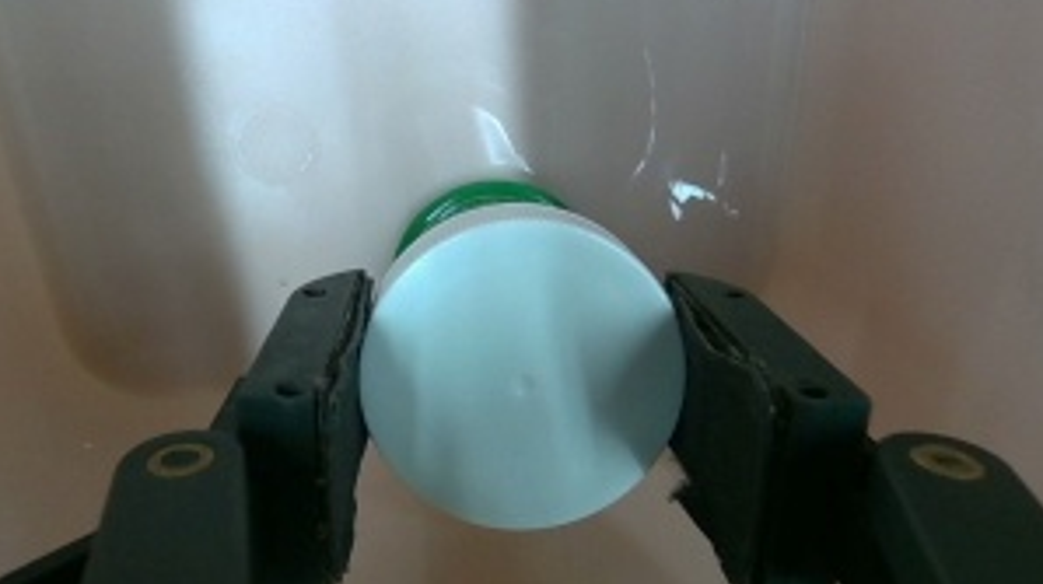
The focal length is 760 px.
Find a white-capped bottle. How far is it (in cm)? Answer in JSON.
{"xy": [519, 389], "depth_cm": 7.8}
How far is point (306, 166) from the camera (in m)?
0.139
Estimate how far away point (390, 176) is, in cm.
14.1
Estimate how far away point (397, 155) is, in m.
0.139
